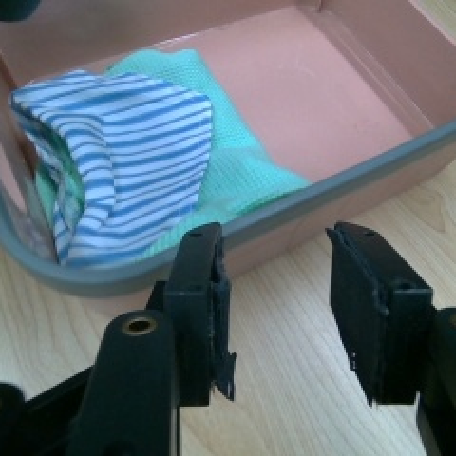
**Question:** How wide does the hand have to open to take the striped cloth near [118, 128]?
**Answer:** Approximately 87 millimetres.

**Question:** Roughly how far is the striped cloth near [118, 128] from the waffle-textured cloth near [247, 181] in the actual scene?
**Answer:** Approximately 73 millimetres.

